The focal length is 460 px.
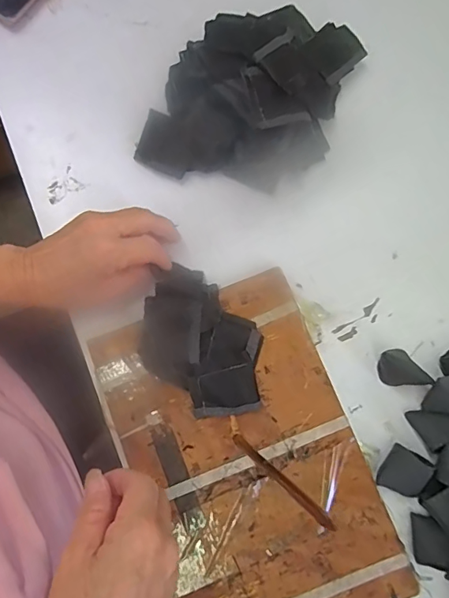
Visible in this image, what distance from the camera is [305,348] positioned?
0.394 metres

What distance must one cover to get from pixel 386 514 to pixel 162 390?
7.89 inches

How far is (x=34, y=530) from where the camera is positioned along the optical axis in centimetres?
30.8

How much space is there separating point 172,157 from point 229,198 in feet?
0.209

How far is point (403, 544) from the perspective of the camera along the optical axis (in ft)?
1.239

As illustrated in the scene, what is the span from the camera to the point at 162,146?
40.8 centimetres

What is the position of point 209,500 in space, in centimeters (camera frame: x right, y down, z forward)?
(-1.3, 15.8, 36.9)

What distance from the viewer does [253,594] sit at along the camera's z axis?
1.188ft

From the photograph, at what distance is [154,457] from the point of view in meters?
0.371

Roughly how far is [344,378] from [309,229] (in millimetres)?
134

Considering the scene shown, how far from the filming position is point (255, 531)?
0.369 m

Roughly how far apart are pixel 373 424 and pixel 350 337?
2.89 inches

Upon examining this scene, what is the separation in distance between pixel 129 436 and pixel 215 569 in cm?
11.9

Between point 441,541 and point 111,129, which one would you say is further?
point 111,129

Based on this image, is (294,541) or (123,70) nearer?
(294,541)

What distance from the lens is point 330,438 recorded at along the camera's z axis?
0.384 m

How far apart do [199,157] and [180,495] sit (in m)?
0.285

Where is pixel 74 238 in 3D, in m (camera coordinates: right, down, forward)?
(-0.111, -0.045, 0.328)

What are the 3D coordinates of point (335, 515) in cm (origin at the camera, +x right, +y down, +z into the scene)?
(8.5, 16.9, 37.6)

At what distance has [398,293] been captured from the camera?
41.9 centimetres
